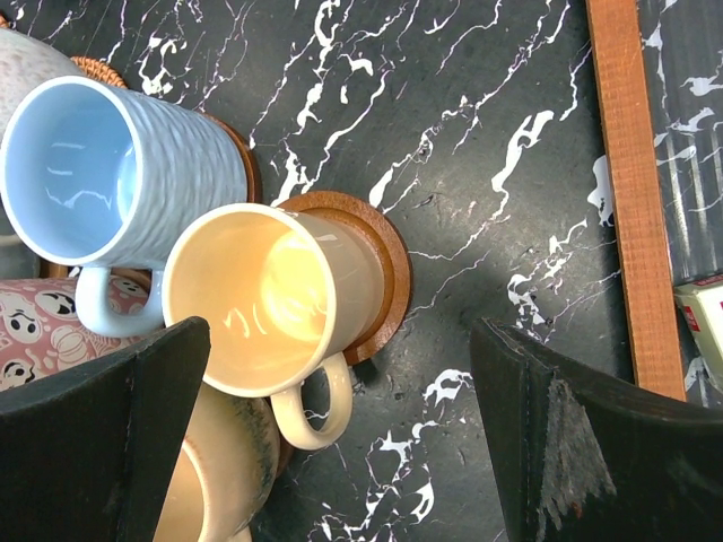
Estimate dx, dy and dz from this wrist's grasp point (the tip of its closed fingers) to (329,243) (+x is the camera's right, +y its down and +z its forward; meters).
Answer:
(-0.006, -0.030, 0.039)

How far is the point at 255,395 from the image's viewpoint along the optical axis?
0.604 feet

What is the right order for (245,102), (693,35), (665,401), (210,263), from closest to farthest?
(665,401) → (210,263) → (693,35) → (245,102)

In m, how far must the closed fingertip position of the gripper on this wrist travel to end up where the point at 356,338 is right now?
0.100

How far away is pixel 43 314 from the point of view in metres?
0.223

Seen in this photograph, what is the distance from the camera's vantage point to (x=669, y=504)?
0.060m

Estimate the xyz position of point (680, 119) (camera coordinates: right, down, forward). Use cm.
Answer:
(16.7, -8.2, 23.1)

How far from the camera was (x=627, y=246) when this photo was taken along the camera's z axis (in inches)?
8.62

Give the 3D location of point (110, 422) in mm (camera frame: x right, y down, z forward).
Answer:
(-50, 29, 87)

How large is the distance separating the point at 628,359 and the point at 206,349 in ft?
0.727

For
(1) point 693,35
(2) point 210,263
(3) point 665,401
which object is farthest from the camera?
(1) point 693,35

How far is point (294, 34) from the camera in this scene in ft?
0.927

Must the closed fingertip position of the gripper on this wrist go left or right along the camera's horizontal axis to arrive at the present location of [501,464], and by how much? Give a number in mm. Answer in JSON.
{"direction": "right", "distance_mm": 45}

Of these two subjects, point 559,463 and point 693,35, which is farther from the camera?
point 693,35

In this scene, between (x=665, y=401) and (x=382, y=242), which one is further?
(x=382, y=242)

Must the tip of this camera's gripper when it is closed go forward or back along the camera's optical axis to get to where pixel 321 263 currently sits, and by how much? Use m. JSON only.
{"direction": "forward", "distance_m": 0.025}

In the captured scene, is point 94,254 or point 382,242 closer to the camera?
point 94,254

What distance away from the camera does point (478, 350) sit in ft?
0.458

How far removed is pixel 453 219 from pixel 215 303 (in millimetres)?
142

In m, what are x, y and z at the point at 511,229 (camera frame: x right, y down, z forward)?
(0.086, -0.026, 0.255)

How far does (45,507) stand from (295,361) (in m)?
0.136

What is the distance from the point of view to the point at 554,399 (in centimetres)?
8.8

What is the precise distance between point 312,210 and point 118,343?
137 mm

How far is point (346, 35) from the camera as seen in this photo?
0.900 feet

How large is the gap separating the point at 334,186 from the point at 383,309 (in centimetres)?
8.3

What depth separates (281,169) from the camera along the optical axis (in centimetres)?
28.9

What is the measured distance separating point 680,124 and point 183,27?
1.025 feet
